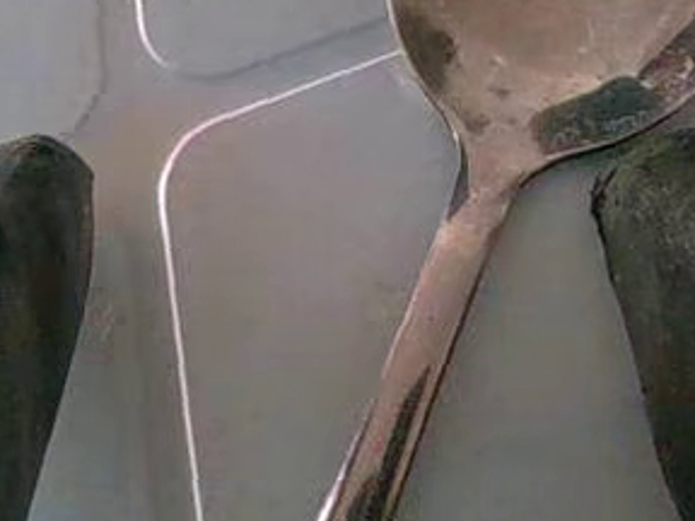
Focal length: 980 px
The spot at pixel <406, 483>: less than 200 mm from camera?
yes
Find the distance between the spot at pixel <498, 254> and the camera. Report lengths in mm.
104 mm
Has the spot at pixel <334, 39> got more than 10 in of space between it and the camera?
no
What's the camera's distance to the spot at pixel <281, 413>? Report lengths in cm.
10.1 cm
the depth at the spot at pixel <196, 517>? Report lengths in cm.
9.8 cm
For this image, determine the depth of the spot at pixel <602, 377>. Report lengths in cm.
9.8 cm
